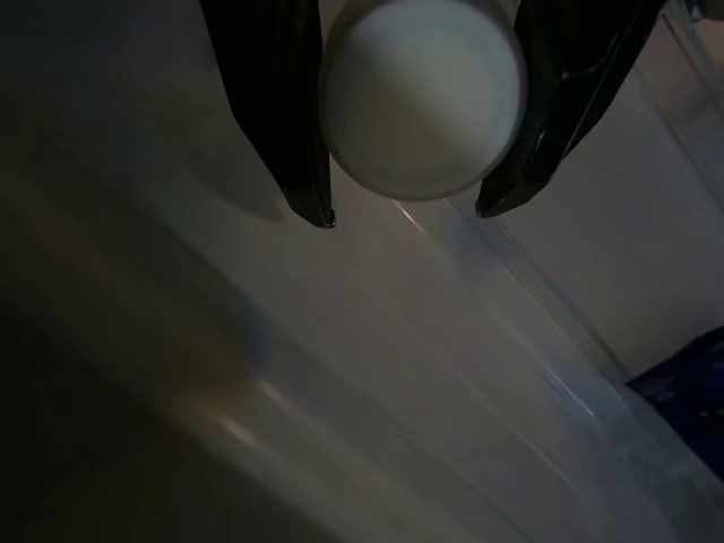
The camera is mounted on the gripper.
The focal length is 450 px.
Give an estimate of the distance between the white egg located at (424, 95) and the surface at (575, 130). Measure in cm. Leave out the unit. 2.6
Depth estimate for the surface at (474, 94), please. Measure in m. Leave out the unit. 0.068
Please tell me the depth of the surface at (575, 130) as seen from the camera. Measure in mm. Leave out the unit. 73
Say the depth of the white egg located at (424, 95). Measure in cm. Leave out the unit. 6.8
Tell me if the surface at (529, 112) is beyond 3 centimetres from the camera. Yep.
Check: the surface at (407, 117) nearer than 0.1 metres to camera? Yep.
